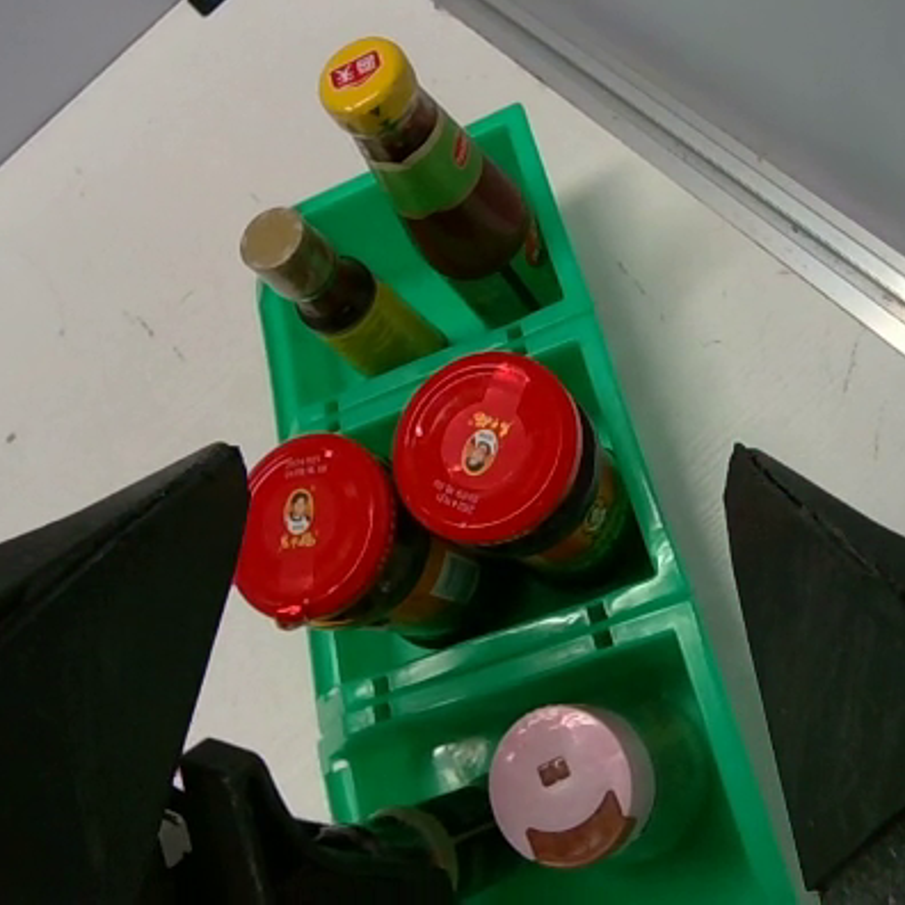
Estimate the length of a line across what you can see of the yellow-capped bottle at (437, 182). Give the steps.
Actual size ≈ 4.0 cm
Endpoints: (400, 214), (479, 148)
Size in the image = √((479 − 400)² + (214 − 148)²) = 103 px
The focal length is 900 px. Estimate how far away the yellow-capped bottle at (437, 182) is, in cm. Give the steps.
Distance = focal length × actual size / size in the image = 900 × 4.0 / 103 = 35.0 cm
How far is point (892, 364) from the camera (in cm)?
40.3
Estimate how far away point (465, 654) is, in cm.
33.9
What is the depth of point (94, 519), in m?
0.109
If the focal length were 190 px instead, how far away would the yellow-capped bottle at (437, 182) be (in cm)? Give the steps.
Distance = focal length × actual size / size in the image = 190 × 4.0 / 103 = 7.4 cm
